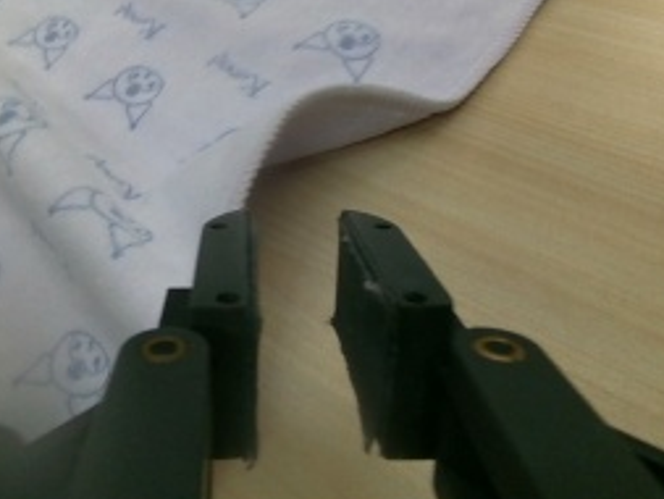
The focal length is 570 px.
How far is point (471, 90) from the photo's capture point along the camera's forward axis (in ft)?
0.660

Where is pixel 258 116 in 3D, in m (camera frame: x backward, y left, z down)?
(-0.187, 0.025, -0.044)

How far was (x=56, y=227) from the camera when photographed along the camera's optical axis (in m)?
0.157

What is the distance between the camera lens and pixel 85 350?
14.6cm

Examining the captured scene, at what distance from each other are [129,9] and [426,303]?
0.195 meters

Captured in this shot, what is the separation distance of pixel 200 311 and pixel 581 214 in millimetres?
144

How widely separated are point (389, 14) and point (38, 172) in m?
0.135

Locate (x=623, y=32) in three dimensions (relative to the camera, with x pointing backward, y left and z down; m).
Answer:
(-0.211, -0.100, -0.075)

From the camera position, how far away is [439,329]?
0.079 m

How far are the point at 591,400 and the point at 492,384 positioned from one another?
0.363 ft

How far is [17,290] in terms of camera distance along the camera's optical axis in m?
0.156

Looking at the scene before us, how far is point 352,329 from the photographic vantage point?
0.093m

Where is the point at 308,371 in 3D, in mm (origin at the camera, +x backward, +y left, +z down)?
(-170, 8, 36)

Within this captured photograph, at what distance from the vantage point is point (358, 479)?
0.157m

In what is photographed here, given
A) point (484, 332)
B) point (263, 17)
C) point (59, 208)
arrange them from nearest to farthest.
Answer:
point (484, 332) < point (59, 208) < point (263, 17)

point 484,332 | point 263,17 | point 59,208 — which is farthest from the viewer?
point 263,17

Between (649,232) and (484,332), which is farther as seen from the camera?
(649,232)

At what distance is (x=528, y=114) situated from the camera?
0.653 feet

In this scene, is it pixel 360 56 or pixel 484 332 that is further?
pixel 360 56

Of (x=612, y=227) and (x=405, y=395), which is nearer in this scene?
(x=405, y=395)

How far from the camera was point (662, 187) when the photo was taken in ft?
0.606

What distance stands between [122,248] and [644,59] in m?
0.182
